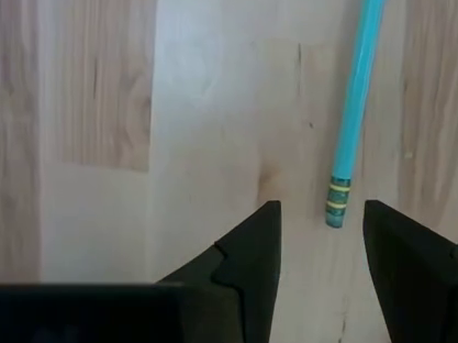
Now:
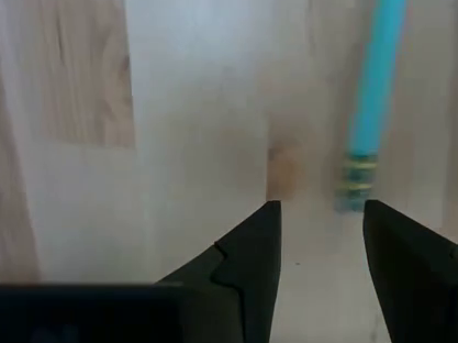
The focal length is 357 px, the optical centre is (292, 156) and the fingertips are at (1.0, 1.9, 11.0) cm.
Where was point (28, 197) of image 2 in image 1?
[41, 207]
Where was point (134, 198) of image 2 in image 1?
[140, 212]
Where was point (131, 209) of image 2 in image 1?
[136, 222]
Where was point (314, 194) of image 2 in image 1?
[299, 213]
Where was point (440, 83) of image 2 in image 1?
[393, 130]
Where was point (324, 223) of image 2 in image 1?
[308, 239]
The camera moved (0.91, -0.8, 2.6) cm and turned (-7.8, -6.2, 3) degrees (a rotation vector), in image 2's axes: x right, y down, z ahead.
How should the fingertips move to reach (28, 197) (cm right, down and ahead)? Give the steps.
In image 1: (41, 207)
Lens distortion: small
Corrected for the turn = (41, 207) rotated by (7.8, 6.2, -3) degrees = (99, 167)
Shift in x = 99 - 28 = 71 px
Pixels from centre = 99 - 292 = -193 px
Depth = (focal length × move right - pixels from centre × move ahead) / shift = (357 × 0.91 - (-193) × 2.6) / 71 = (324.87 - (-501.8)) / 71 = 826.67 / 71 = 11.6 cm
Right of the camera = (x - centre x) × depth / focal length = (28 - 292) × 11.6 / 357 = -8.6 cm
Down from the camera = (y - centre y) × depth / focal length = (197 - 156) × 11.6 / 357 = 1.3 cm
Offset = (right, down, depth) - fingertips = (-8.6, 1.3, 11.6) - (1.0, 1.9, 11.0) = (-9.6, -0.6, 0.6) cm
Is that point where the fingertips would close? no
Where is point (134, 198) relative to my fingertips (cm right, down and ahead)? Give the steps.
In image 1: (140, 212)
Lens distortion: small
Corrected for the turn = (140, 212) rotated by (7.8, 6.2, -3) degrees = (187, 168)
Shift in x = 187 - 134 = 53 px
Pixels from centre = 187 - 292 = -105 px
Depth = (focal length × move right - pixels from centre × move ahead) / shift = (357 × 0.91 - (-105) × 2.6) / 53 = (324.87 - (-273)) / 53 = 597.87 / 53 = 11.3 cm
Right of the camera = (x - centre x) × depth / focal length = (134 - 292) × 11.3 / 357 = -5.0 cm
Down from the camera = (y - centre y) × depth / focal length = (198 - 156) × 11.3 / 357 = 1.3 cm
Offset = (right, down, depth) - fingertips = (-5.0, 1.3, 11.3) - (1.0, 1.9, 11.0) = (-6.0, -0.6, 0.3) cm
Is that point where the fingertips would close? no
